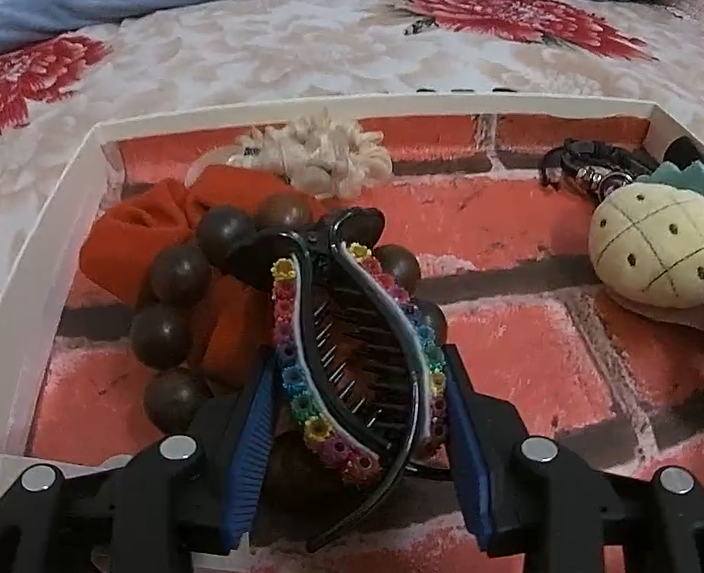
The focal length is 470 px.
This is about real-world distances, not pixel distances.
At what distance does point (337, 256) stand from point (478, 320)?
0.07 m

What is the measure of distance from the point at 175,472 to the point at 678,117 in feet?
1.19

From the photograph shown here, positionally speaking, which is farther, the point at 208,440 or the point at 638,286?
the point at 638,286

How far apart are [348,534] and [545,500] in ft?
0.22

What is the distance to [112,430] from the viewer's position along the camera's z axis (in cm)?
13.3

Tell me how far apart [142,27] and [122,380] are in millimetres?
456

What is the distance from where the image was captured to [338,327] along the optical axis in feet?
0.39

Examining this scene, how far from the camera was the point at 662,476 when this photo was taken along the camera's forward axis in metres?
0.07

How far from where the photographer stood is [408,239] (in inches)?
7.71

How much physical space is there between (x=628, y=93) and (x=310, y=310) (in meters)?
0.31

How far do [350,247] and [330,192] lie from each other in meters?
0.07

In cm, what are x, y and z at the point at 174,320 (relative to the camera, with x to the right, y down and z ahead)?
(-5.0, 1.0, 12.8)

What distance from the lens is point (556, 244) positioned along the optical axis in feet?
0.64

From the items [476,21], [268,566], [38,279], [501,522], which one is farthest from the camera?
[476,21]

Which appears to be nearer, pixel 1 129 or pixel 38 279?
pixel 38 279

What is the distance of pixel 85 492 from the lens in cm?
7.1

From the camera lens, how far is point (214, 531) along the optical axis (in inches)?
2.59

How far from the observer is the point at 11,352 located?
5.02 inches

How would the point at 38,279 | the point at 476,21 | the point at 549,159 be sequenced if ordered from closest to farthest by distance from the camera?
the point at 38,279, the point at 549,159, the point at 476,21

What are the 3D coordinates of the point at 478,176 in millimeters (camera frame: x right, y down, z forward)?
(64, -54, 228)

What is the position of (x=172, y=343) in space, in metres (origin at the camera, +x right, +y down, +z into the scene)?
(-0.050, 0.016, 0.126)

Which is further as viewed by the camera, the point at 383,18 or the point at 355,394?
the point at 383,18

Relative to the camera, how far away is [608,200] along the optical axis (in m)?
0.17
